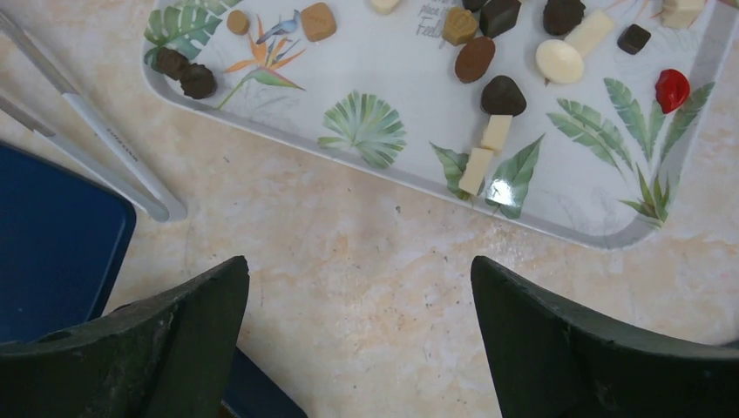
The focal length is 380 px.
the tray at pixel 357,96 fingertip range:
0.203 meters
the blue lid at pixel 68,221 forward offset from the gripper tips along the tool axis:
0.131 meters
required lateral move for the blue lid at pixel 68,221:
left
